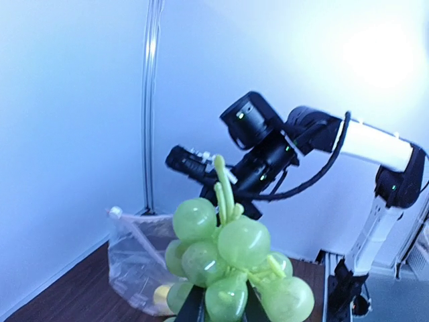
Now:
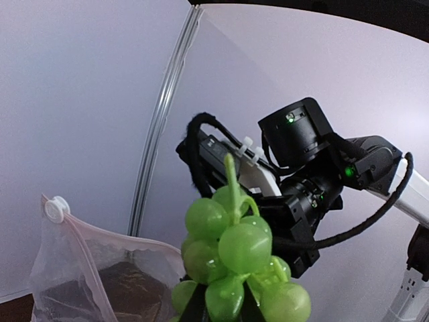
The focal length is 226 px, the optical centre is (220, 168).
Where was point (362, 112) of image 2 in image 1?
[332, 52]
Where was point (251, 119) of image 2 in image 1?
[230, 70]
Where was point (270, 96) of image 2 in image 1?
[244, 46]
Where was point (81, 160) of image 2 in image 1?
[91, 141]
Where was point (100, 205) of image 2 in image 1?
[116, 171]
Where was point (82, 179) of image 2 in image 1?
[96, 155]
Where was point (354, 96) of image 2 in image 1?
[323, 38]
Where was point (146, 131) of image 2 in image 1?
[139, 97]
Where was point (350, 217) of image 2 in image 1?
hidden
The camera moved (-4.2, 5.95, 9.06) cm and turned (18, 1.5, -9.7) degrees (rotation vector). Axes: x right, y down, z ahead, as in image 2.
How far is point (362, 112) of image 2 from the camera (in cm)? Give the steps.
In image 1: (332, 52)
Lens distortion: too large to triangulate
Depth by eye ≈ 50.9 cm
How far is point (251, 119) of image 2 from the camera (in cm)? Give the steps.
In image 1: (230, 70)
Lens distortion: too large to triangulate
Depth by eye ≈ 62.3 cm
